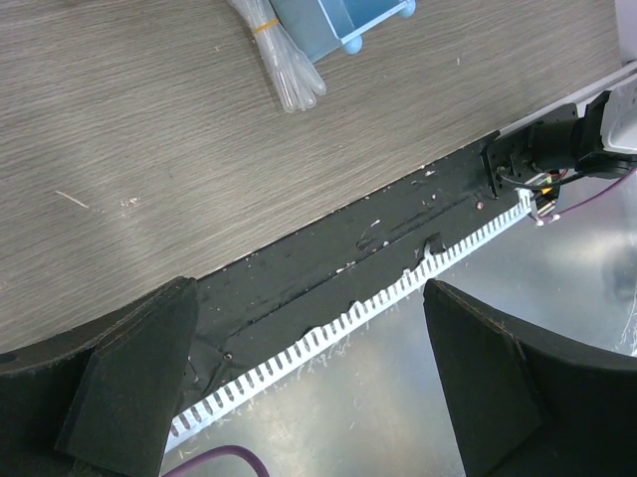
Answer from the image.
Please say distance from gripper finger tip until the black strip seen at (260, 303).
About 23.2 cm.

